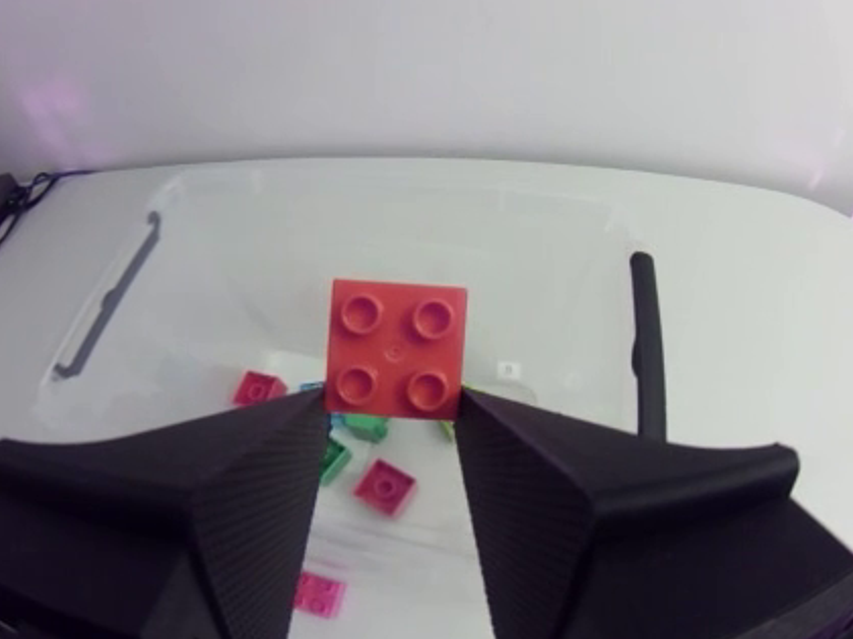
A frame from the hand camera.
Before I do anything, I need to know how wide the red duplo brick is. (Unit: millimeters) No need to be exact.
31 mm wide.

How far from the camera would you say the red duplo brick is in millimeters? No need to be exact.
103 mm or so.

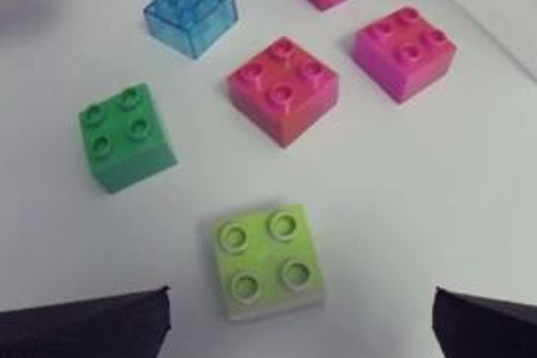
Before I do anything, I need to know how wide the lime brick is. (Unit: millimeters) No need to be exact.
31 mm wide.

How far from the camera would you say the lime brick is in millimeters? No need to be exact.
134 mm or so.

